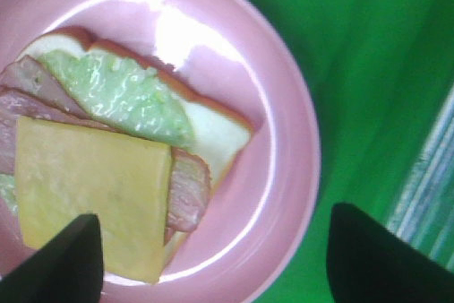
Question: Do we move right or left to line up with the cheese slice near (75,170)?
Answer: Left.

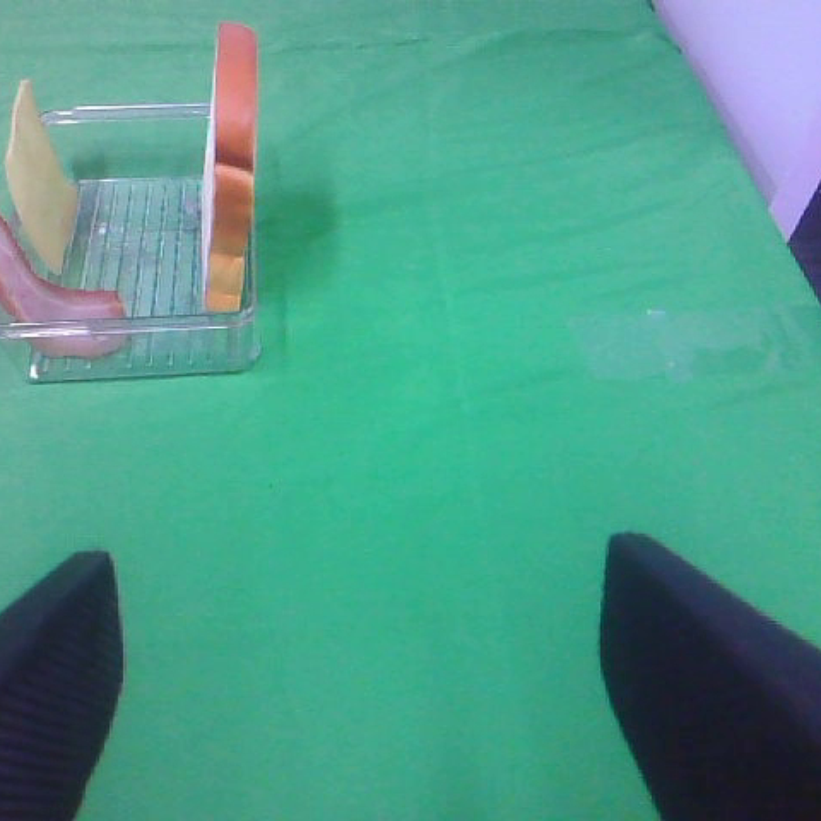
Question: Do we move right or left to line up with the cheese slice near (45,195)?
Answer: Left.

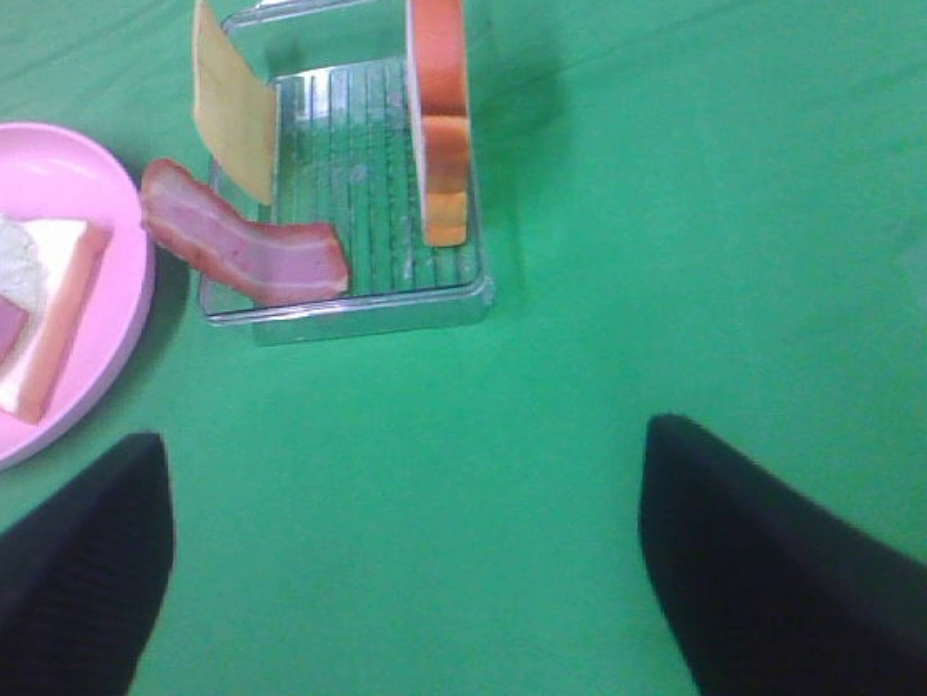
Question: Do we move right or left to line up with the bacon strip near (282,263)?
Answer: Left.

